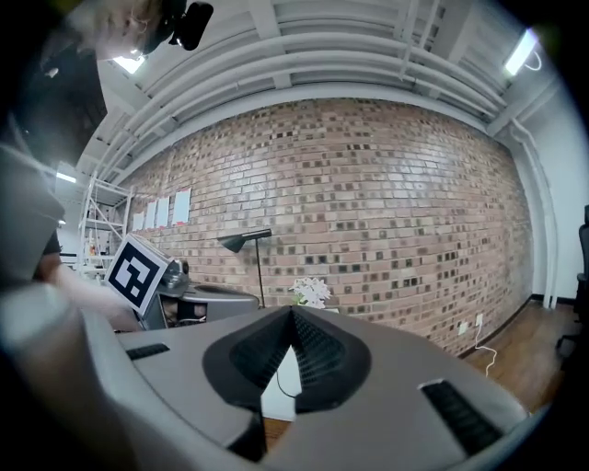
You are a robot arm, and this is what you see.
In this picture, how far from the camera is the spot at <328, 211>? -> 789 mm.
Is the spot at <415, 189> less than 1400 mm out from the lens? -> Yes.
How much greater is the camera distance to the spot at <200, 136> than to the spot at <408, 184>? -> 337 mm.
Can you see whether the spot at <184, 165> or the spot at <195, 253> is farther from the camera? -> The spot at <184, 165>.
